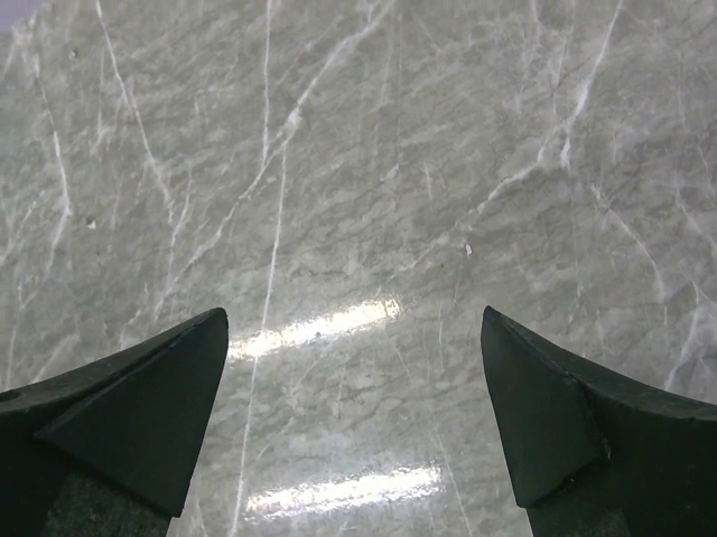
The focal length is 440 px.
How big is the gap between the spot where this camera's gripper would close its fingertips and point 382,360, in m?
0.178

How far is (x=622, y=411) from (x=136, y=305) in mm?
416

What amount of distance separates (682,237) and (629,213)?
3.4 centimetres

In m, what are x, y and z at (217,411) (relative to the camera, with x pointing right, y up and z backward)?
(-0.122, -0.118, -0.358)

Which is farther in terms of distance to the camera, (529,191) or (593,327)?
(529,191)

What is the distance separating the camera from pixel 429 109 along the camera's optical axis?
0.335 meters

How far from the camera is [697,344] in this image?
0.260 metres

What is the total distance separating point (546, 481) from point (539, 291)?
214 mm

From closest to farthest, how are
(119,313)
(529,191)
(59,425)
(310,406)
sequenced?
1. (59,425)
2. (529,191)
3. (310,406)
4. (119,313)

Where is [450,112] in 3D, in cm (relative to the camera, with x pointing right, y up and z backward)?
(6.3, 11.5, -32.9)

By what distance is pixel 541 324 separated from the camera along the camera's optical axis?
28.9 cm

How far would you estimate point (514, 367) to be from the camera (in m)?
0.114

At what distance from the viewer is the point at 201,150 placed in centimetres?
40.0

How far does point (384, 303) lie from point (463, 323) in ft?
0.191

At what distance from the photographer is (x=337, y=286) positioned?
339 mm

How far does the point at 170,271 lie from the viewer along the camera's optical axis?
39.3 cm

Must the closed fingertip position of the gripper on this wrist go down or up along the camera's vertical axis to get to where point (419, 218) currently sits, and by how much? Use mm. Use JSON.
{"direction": "up", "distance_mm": 53}

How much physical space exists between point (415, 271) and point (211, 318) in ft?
0.667

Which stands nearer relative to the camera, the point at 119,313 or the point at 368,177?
the point at 368,177

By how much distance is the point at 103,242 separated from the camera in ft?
1.391

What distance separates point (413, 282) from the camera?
320 millimetres

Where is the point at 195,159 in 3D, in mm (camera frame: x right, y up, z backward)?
(-157, 98, -401)

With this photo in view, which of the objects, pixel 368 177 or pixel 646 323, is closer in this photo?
pixel 646 323

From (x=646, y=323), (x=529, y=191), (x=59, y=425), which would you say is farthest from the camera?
(x=529, y=191)

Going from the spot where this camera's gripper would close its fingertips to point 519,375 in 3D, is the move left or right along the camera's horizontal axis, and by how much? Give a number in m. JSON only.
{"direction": "right", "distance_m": 0.044}

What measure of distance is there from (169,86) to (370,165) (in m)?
0.231

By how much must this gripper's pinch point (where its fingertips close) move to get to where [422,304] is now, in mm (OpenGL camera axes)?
(45, -9, -167)
